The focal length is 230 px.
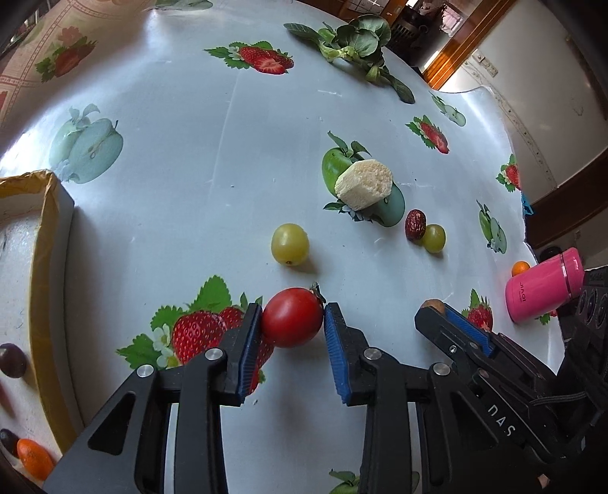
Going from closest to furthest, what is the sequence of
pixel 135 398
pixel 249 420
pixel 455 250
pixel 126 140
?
1. pixel 135 398
2. pixel 249 420
3. pixel 126 140
4. pixel 455 250

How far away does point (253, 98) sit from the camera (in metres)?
0.170

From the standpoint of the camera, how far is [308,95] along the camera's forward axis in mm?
192

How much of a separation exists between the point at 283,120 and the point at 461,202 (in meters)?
0.243

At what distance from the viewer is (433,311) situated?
130 millimetres

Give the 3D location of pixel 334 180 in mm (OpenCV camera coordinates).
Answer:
(35, -56, 182)

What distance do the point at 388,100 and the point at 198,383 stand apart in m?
0.350

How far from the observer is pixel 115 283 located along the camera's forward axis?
11.2 centimetres

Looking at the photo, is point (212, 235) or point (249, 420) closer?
point (249, 420)

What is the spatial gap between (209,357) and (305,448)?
9.9 cm

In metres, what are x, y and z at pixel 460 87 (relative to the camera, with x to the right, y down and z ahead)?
(1.274, -1.228, 1.087)

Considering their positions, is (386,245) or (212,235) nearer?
(212,235)

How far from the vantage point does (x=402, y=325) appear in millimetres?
161

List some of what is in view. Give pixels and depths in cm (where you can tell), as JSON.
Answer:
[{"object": "tomato", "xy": [292, 317], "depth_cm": 10.8}, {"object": "counter", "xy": [212, 160], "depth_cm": 15.3}, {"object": "box", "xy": [49, 266]}]

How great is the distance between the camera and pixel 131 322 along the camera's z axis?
0.355 feet

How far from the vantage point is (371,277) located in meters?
0.168

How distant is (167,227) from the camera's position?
133 millimetres

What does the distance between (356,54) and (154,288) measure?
32.1cm
